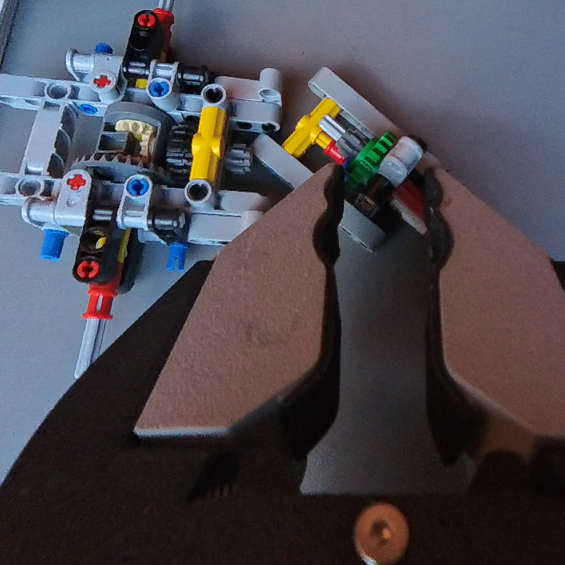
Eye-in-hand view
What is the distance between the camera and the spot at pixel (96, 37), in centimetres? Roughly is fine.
18
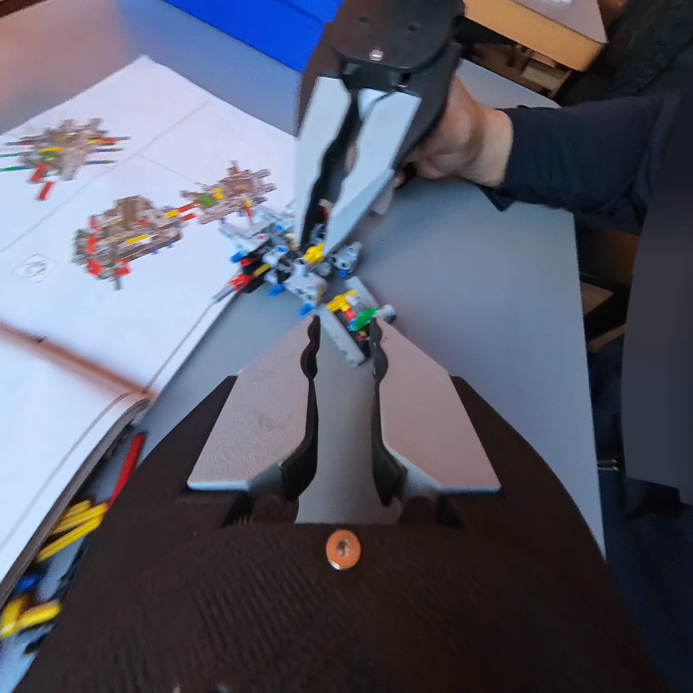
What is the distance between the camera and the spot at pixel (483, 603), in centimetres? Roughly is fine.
4
